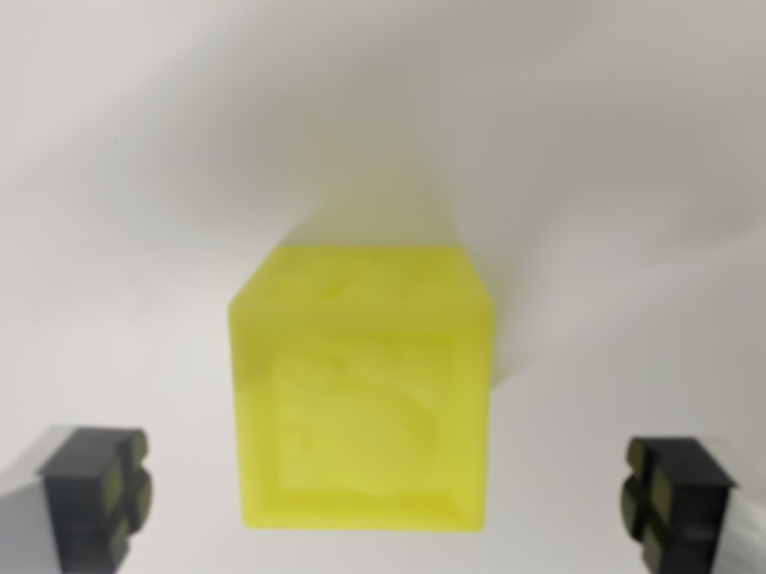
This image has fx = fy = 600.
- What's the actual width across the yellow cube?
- ~55mm
